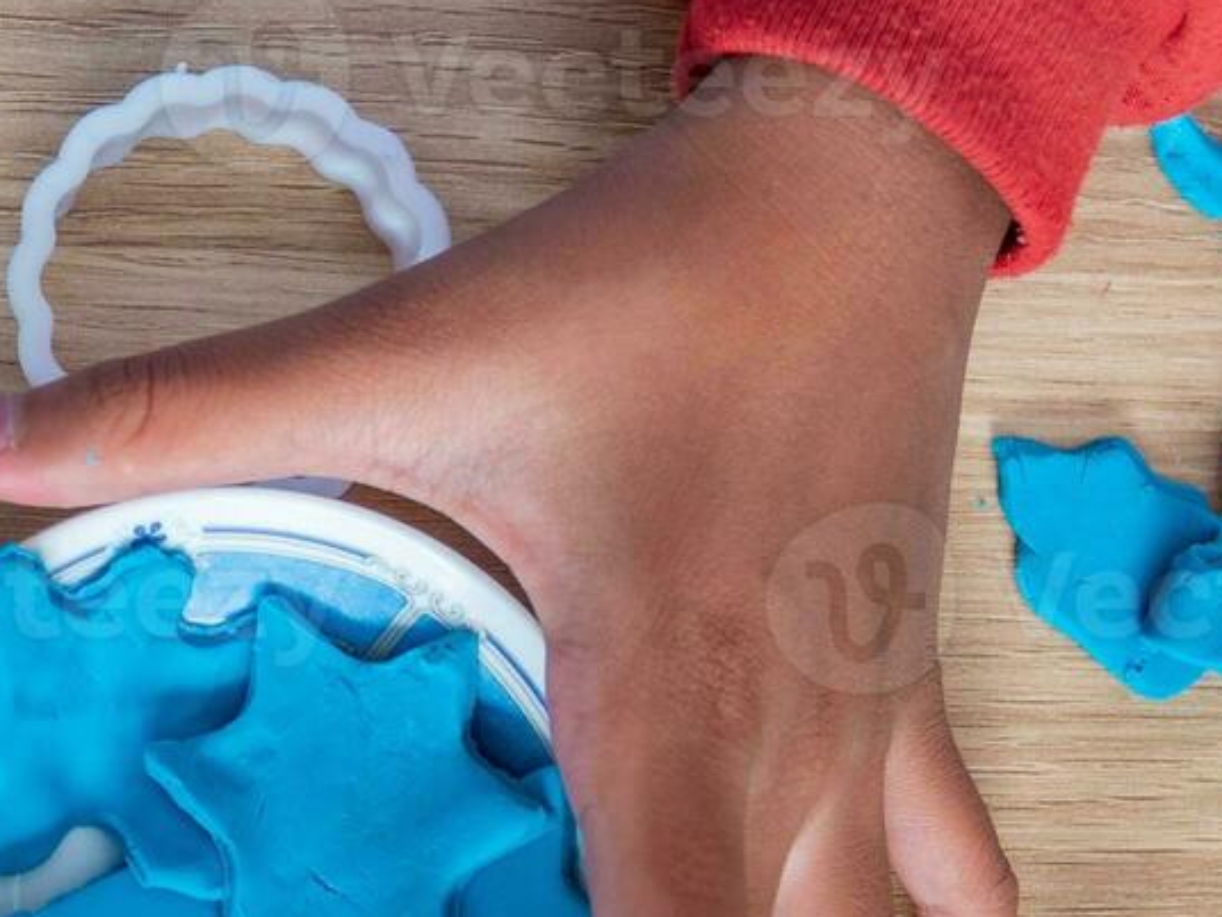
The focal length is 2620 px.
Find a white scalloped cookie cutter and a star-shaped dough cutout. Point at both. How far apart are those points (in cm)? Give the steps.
White scalloped cookie cutter: pixel (249, 122), depth ≈ 33.3 cm
Star-shaped dough cutout: pixel (347, 801), depth ≈ 30.9 cm
Offset in the image plane ≈ 8.6 cm
Depth offset = 33.3 - 30.9 = 2.4 cm
Straight-line distance = sqrt(offset in the image plane^2 + depth offset^2) = sqrt(8.6^2 + 2.4^2) = 8.9 cm
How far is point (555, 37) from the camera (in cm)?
34.4
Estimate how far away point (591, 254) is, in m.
0.304
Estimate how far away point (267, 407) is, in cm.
29.4
